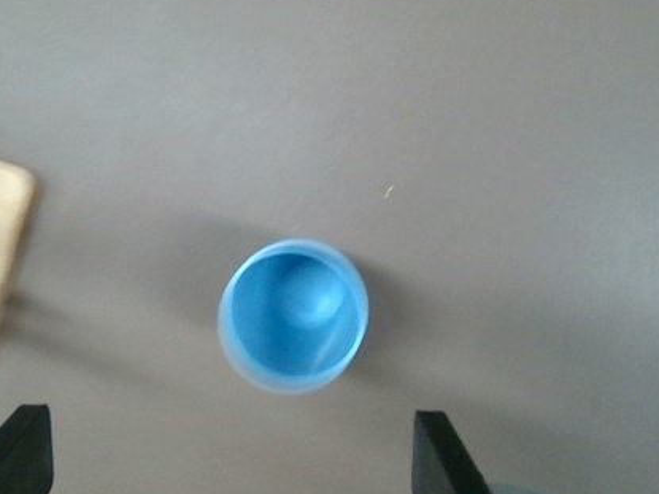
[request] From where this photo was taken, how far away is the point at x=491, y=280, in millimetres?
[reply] 436 millimetres
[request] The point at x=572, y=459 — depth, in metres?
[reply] 0.442 metres
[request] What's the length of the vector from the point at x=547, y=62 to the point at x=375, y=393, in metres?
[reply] 0.256 metres
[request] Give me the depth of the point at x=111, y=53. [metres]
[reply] 0.437 metres
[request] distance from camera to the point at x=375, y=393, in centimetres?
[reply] 44.5 centimetres
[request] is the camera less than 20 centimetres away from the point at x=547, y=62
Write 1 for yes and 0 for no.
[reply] 0
